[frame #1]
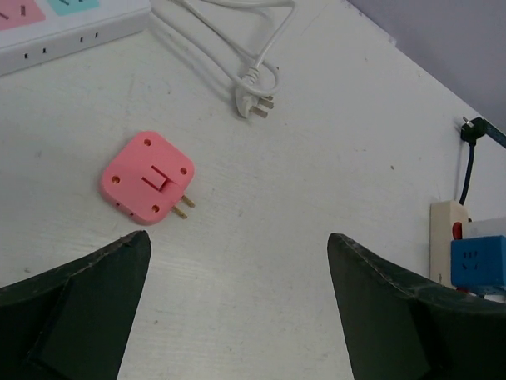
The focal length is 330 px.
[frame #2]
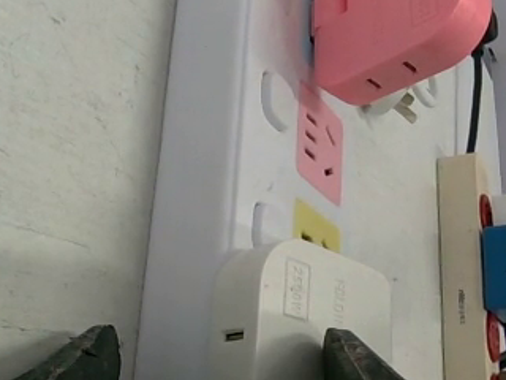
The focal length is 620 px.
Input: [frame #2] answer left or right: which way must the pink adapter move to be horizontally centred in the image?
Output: Left.
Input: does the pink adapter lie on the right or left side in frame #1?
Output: Left.
